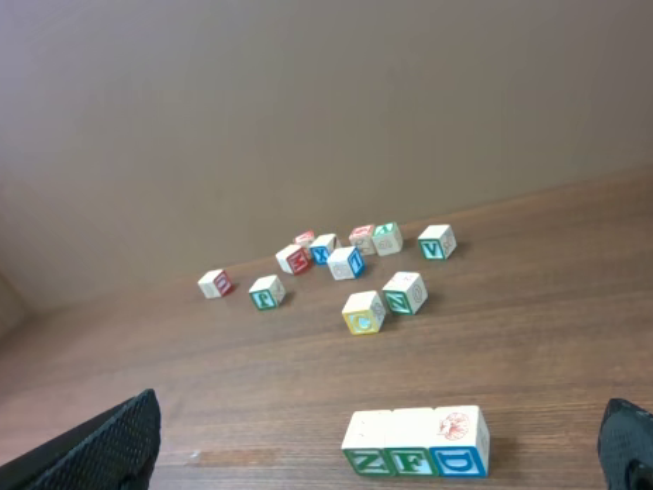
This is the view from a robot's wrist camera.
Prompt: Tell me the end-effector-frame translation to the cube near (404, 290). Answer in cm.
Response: 2.2 to the right / 14.5 down / 31.4 forward

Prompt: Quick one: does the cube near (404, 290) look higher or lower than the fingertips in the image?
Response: higher

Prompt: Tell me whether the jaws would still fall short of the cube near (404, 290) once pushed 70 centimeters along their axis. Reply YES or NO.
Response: NO

